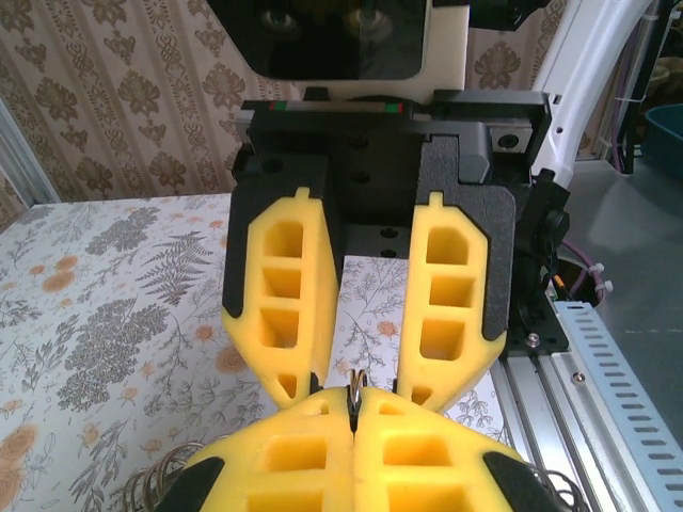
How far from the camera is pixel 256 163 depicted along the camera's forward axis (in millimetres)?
133

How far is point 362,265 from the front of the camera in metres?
0.53

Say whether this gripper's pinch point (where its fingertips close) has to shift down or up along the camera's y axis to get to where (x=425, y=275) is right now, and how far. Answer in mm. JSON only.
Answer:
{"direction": "up", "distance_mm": 30}

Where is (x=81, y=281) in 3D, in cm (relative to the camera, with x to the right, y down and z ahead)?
(-35.3, 3.3, 55.2)

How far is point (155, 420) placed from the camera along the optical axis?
381 mm

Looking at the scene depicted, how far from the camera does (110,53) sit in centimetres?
62.5

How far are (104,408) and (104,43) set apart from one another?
0.53 meters

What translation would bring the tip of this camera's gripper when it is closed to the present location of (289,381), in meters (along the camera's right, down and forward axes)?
(-0.016, -0.002, 0.013)

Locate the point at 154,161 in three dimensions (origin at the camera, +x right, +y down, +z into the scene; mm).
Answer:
(-341, -170, 739)

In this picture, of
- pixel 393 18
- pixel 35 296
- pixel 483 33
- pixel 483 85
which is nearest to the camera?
pixel 393 18

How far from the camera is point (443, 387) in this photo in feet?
0.33

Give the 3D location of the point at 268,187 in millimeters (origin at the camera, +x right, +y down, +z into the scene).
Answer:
(-22, -20, 117)

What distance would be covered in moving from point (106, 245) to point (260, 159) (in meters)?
0.59

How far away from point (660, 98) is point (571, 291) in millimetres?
767

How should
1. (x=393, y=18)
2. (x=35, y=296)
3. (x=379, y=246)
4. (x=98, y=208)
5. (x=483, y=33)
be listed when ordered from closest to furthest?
(x=393, y=18), (x=379, y=246), (x=35, y=296), (x=483, y=33), (x=98, y=208)

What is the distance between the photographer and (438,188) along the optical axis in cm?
11.1

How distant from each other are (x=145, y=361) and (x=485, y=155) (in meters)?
0.43

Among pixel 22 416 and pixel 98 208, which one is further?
pixel 98 208

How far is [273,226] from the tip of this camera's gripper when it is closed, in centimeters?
5.2

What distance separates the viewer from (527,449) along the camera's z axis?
33.6 centimetres

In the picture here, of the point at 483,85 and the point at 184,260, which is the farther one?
the point at 483,85

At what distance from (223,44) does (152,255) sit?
32.8cm

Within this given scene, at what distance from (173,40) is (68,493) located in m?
0.58

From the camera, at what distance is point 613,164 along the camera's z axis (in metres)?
0.67

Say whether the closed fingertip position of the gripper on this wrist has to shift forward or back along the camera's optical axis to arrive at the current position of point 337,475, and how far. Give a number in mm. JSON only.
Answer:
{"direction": "back", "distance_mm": 35}

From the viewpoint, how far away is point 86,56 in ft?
2.06

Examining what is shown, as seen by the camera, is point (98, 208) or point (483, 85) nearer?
point (483, 85)
